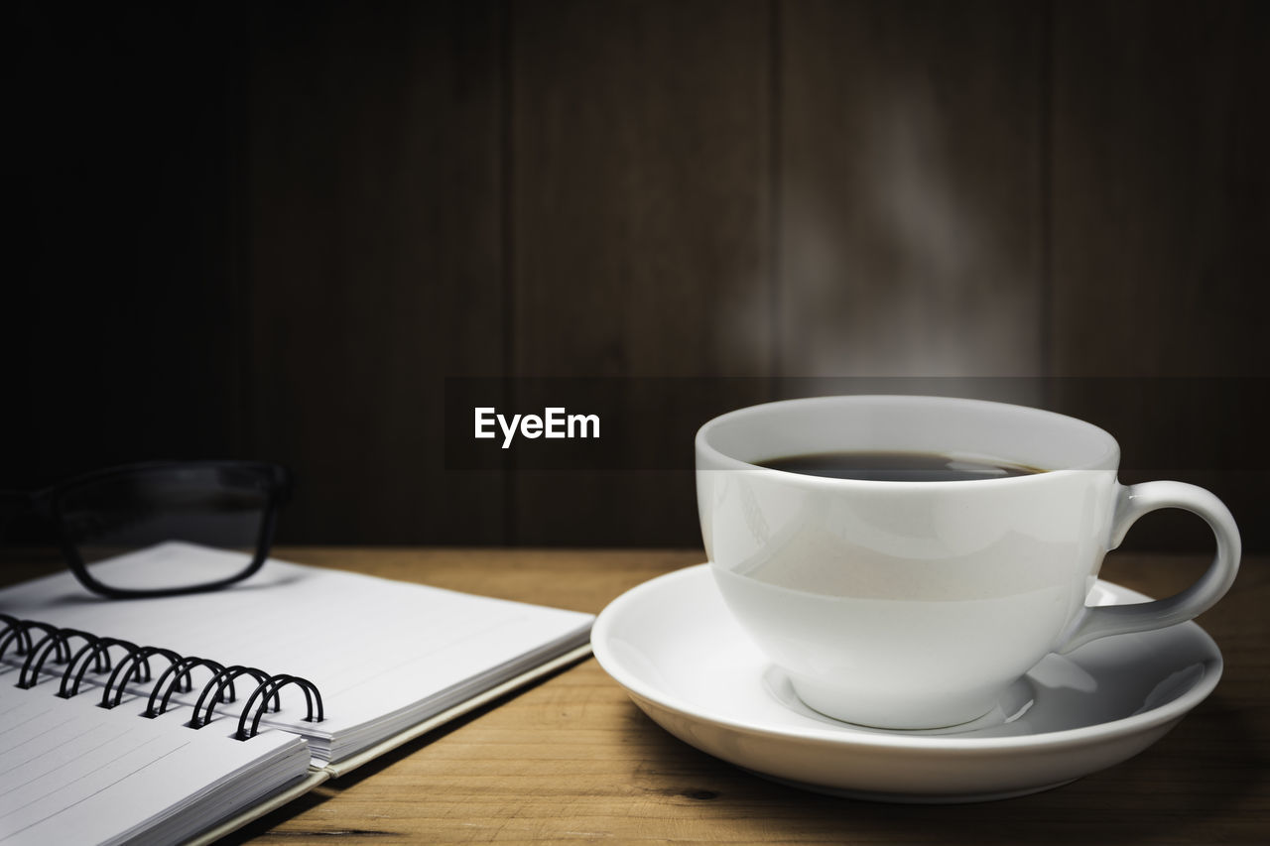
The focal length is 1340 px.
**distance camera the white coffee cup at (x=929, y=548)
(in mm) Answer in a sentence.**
The white coffee cup at (x=929, y=548) sits 289 millimetres from the camera.

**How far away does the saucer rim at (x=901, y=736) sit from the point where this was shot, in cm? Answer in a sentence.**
The camera is separated from the saucer rim at (x=901, y=736) by 29.6 centimetres.

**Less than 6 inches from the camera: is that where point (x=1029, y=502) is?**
no

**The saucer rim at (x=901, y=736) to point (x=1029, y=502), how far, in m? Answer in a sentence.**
The distance of the saucer rim at (x=901, y=736) from point (x=1029, y=502) is about 0.059 metres.

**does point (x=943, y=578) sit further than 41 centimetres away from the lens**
no

